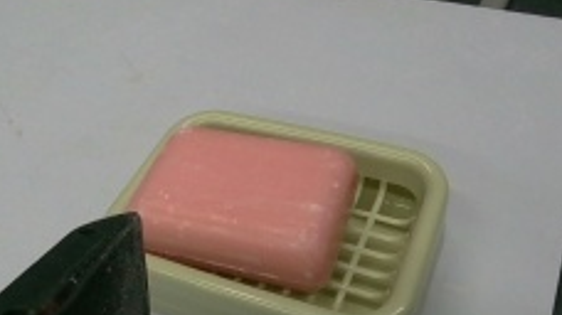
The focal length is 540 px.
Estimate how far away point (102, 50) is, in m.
0.333
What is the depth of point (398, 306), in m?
0.172
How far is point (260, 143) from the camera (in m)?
0.204
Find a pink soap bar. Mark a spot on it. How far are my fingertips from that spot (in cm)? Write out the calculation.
Where the fingertips would meet: pixel (349, 264), depth ≈ 11.2 cm
Pink soap bar: pixel (245, 195), depth ≈ 18.9 cm
Ahead = object depth − fingertip depth = 18.9 − 11.2 = 7.7 cm
Right of the fingertips ≈ -3.0 cm
Down from the fingertips ≈ -1.9 cm
Straight-line distance = √(ahead² + right² + down²) = √(7.7² + (-3.0)² + (-1.9)²) = 8.5 cm
